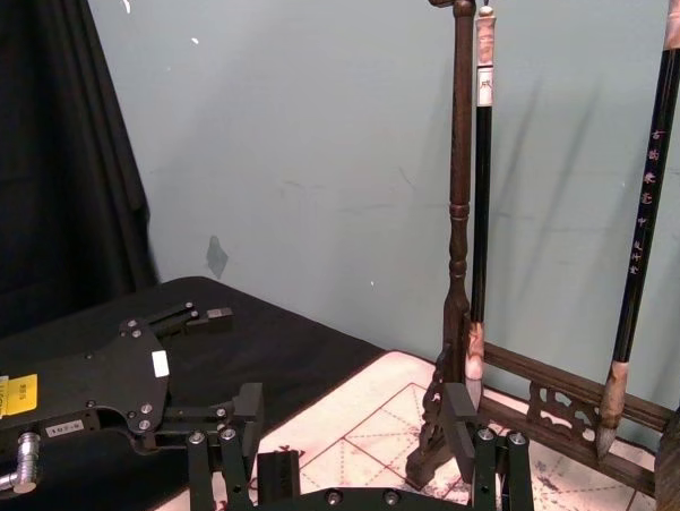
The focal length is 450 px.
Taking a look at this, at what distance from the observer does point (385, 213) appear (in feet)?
1.566

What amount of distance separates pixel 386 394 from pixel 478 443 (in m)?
0.314

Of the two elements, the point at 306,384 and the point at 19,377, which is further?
the point at 306,384

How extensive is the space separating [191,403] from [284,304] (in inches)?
9.04

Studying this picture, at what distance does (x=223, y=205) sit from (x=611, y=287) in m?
0.532

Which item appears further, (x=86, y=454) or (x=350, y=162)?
(x=350, y=162)

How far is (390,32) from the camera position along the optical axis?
1.355 feet

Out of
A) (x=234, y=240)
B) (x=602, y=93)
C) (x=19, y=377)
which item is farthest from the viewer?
(x=234, y=240)

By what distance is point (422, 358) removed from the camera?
0.491 metres

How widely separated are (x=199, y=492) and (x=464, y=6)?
0.272 meters

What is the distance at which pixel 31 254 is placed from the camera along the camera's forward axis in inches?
33.72

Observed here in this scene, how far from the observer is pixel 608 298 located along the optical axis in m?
0.347

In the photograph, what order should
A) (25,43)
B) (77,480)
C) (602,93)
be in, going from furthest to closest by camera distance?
(25,43) → (77,480) → (602,93)

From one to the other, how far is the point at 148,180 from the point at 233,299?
0.336m

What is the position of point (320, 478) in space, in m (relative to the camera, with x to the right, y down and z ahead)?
(-0.015, 0.176, 0.348)

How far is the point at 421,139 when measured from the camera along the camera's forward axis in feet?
1.387

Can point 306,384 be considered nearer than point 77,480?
No

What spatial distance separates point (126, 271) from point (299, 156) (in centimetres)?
54.4

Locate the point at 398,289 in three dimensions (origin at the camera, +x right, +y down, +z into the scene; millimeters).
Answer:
(65, 38, 494)

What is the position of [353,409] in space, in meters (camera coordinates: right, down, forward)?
(0.013, 0.147, 0.424)

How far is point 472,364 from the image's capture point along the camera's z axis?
30.2 cm

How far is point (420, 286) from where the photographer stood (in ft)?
1.546

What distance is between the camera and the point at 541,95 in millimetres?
338
